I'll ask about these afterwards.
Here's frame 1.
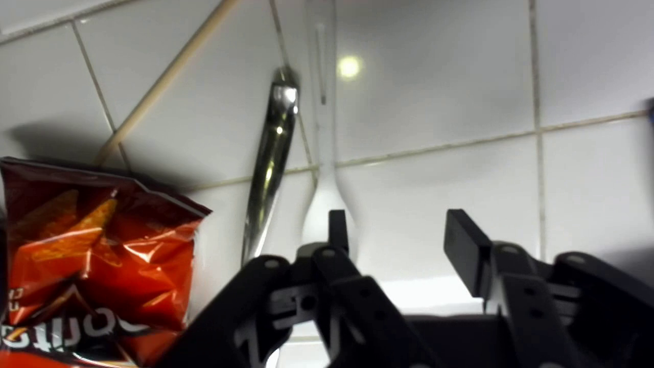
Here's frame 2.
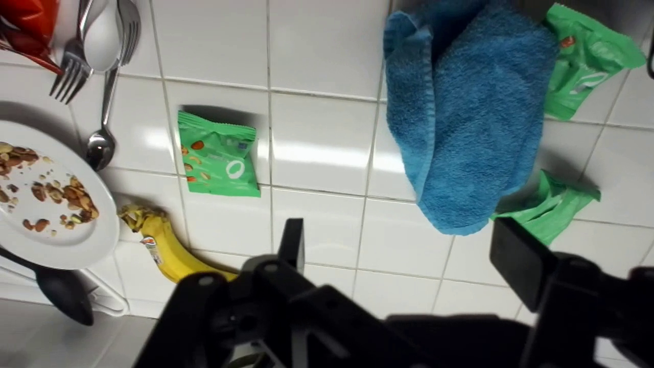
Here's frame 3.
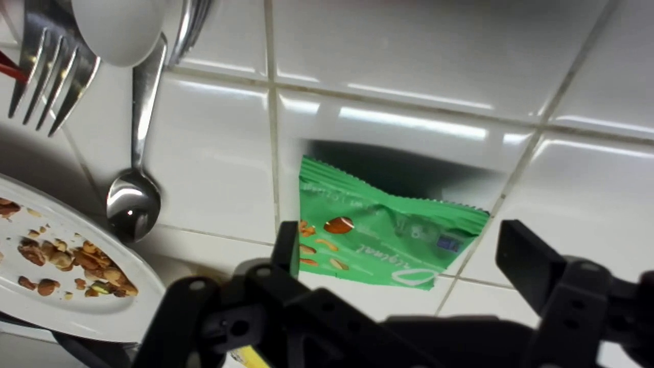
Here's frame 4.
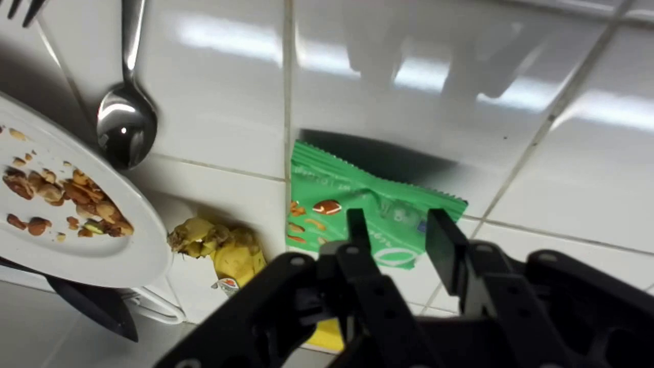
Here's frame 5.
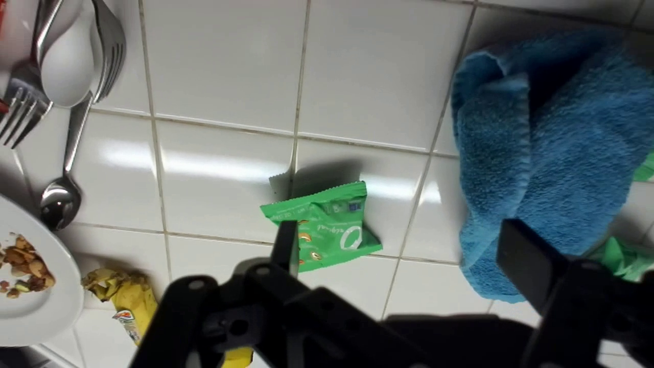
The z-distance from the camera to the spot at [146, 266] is 37 centimetres.
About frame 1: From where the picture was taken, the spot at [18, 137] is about 24 centimetres away.
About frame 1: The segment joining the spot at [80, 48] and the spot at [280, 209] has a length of 14 centimetres.
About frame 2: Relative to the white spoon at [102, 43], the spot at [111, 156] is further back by 6 centimetres.
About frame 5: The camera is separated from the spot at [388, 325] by 9 centimetres.
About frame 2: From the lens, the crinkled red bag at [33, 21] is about 35 centimetres away.
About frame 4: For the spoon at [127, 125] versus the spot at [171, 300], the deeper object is the spot at [171, 300].
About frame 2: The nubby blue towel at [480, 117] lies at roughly 33 centimetres from the camera.
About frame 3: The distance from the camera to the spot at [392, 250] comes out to 18 centimetres.
